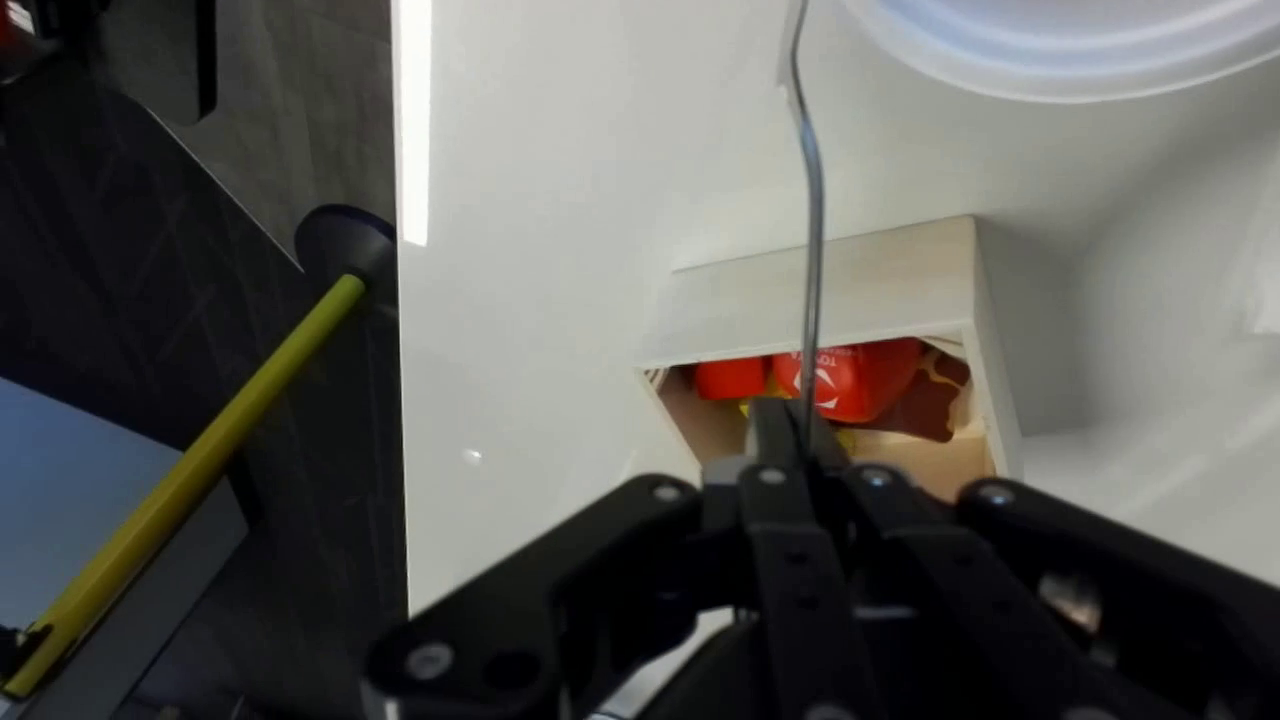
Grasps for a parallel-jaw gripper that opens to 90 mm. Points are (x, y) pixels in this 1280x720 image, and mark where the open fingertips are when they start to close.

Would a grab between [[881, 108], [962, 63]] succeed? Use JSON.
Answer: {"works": false, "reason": "misses"}

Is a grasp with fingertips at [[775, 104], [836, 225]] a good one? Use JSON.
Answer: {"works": true}

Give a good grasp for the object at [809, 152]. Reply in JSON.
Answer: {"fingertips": [[754, 167], [862, 109]]}

